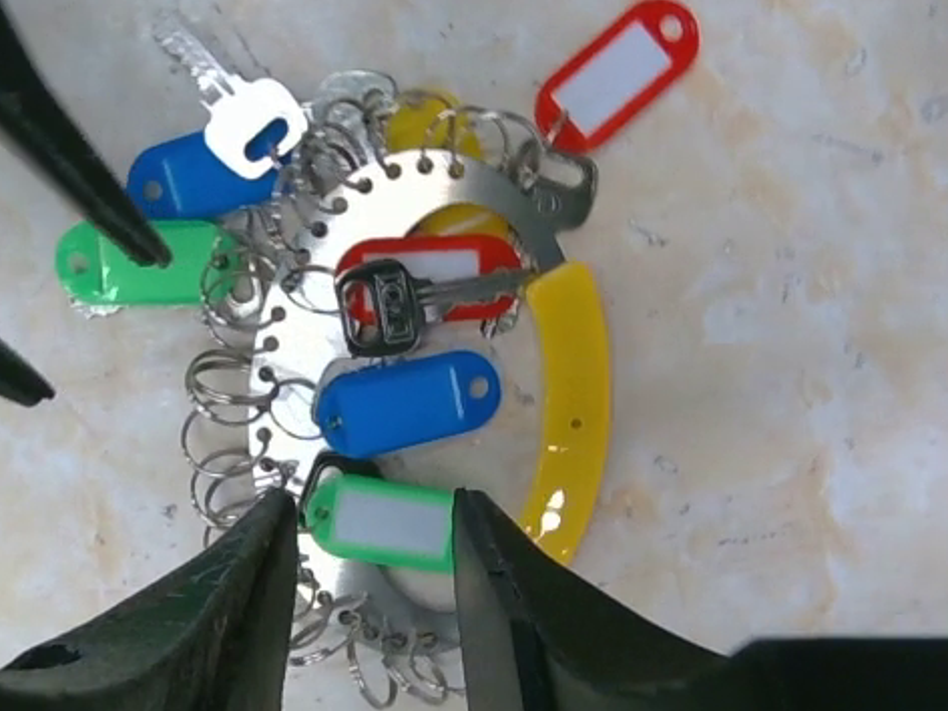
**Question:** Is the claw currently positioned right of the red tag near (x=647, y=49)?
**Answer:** no

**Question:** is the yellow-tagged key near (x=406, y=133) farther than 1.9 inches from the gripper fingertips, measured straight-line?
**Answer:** yes

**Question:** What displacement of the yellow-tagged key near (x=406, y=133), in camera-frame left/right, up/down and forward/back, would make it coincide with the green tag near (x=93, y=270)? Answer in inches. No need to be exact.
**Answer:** left by 3 inches, down by 1 inch and forward by 0 inches

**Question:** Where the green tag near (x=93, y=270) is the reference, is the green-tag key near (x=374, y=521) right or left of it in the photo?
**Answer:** right

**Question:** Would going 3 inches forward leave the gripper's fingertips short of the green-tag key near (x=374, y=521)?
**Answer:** no

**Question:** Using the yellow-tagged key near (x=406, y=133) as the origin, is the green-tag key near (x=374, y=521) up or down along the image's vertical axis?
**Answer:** down

